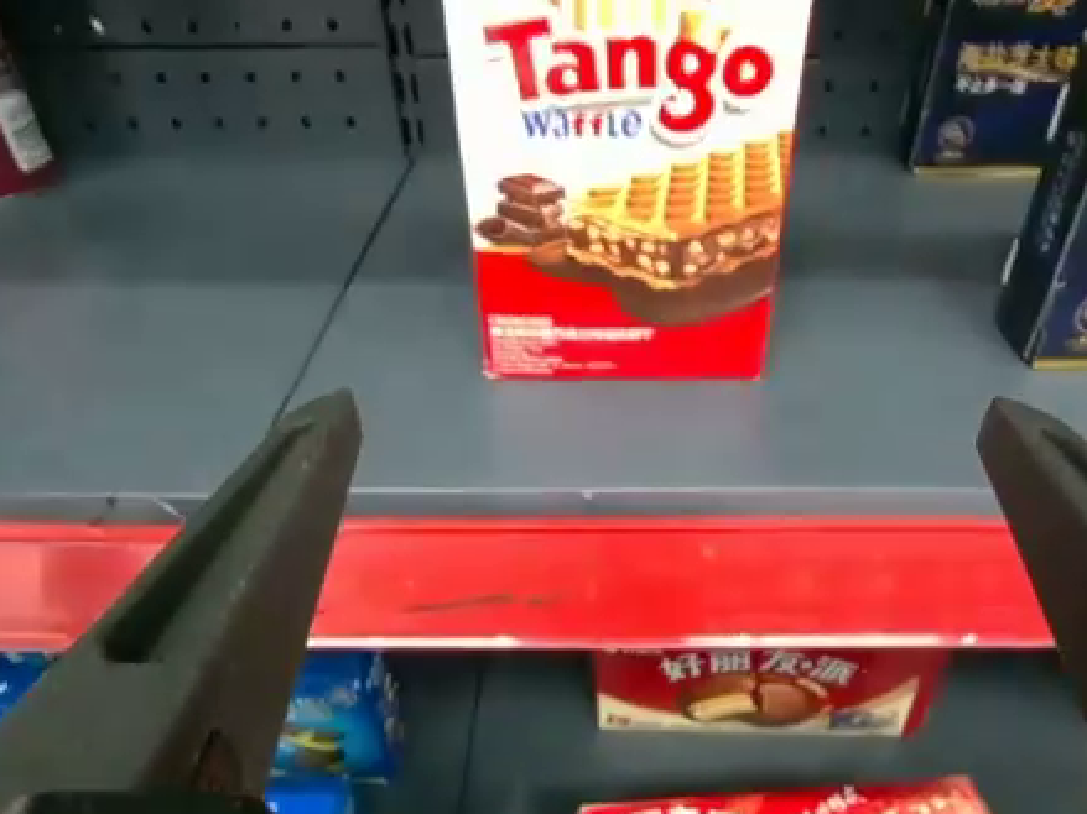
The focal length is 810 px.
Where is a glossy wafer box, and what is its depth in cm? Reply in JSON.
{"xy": [627, 184], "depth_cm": 23.7}
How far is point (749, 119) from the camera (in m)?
0.227
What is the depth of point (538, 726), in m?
0.612
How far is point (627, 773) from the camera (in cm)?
58.6
